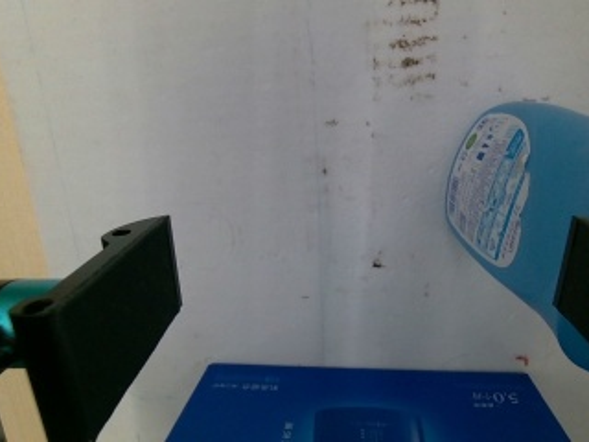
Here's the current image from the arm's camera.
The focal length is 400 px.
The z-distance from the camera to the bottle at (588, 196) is 11 centimeters.
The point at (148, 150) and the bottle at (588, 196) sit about 26 centimeters from each other.
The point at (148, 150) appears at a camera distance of 28 centimeters.
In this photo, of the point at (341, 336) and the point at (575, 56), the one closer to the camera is the point at (575, 56).
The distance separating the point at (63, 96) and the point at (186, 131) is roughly 9 centimeters.
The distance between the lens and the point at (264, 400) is 28 centimeters.
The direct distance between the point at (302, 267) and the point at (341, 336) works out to 6 centimeters.
